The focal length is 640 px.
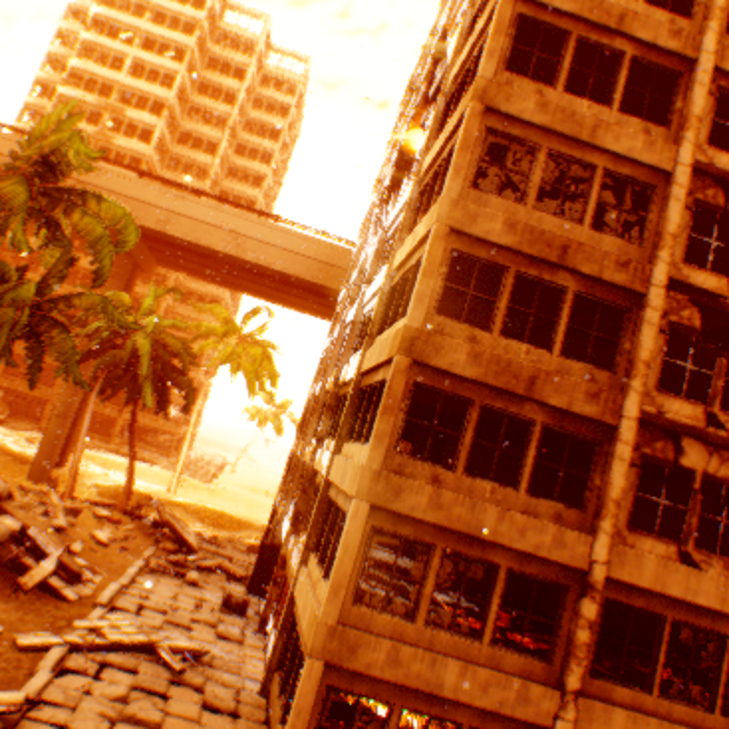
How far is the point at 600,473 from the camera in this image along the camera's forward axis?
1378cm

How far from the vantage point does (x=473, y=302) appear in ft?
64.4

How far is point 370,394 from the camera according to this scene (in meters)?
16.2

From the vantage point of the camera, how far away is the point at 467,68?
55.7 ft

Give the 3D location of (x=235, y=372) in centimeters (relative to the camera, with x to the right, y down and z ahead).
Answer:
(-974, 43, 4731)

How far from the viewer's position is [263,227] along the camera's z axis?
1614 inches

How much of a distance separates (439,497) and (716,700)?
275 inches

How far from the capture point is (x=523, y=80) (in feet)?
47.1

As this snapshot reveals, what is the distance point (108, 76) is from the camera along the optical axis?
5755 centimetres

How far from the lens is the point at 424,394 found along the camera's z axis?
20.4 meters

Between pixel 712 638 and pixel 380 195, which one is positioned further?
pixel 380 195

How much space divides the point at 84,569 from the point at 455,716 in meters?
14.2

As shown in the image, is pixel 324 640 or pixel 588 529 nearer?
pixel 324 640

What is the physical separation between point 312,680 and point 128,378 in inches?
1141

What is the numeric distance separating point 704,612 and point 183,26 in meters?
67.2

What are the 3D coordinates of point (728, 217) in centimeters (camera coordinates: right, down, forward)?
(923, -381, 1639)

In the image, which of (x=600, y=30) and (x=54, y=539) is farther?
(x=54, y=539)

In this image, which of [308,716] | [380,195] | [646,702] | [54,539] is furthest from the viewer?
[380,195]

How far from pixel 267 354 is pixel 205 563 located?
2325 centimetres

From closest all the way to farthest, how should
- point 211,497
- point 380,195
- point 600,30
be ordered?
point 600,30
point 380,195
point 211,497

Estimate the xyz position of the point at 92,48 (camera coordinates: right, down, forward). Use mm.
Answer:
(-26175, -30429, 57848)

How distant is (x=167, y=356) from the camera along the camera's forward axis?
35.3 m

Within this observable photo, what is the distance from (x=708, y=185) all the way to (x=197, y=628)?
18.8 m
